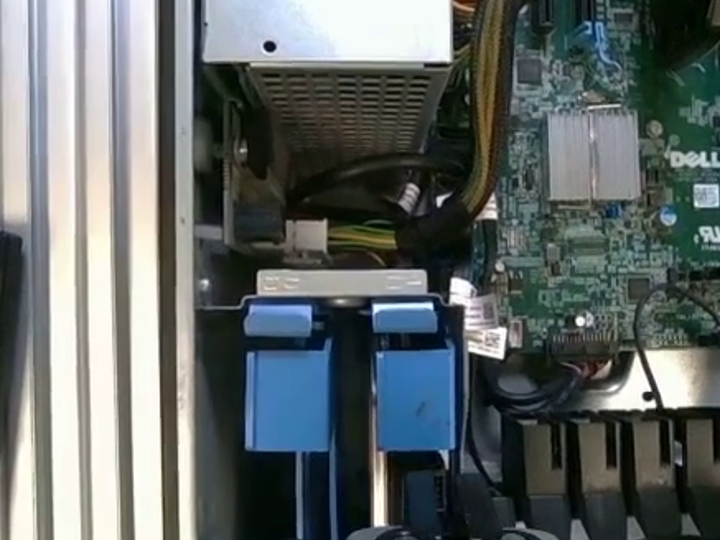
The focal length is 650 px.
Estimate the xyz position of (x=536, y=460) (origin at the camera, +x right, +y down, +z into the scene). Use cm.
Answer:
(6.4, 6.9, 23.1)

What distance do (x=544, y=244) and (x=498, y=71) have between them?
4.14 inches

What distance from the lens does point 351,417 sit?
0.195 m

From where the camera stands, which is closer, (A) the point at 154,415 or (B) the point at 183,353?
(B) the point at 183,353

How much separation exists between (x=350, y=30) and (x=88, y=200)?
21.7cm

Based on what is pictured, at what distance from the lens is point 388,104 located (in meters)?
0.193

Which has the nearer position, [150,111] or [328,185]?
[328,185]

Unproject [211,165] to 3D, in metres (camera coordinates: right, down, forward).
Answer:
(-0.041, -0.029, 0.183)

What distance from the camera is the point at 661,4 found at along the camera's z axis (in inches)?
11.31

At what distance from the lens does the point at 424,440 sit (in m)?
0.167

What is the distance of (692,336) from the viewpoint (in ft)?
1.009

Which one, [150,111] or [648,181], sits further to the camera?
[150,111]

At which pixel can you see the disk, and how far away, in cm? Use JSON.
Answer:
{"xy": [414, 386], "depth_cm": 16.8}

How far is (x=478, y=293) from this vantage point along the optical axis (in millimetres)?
253

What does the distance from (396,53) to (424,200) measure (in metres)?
0.155

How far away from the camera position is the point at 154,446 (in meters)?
0.327

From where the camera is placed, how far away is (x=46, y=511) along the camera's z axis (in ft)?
1.060

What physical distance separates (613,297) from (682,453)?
0.094 metres
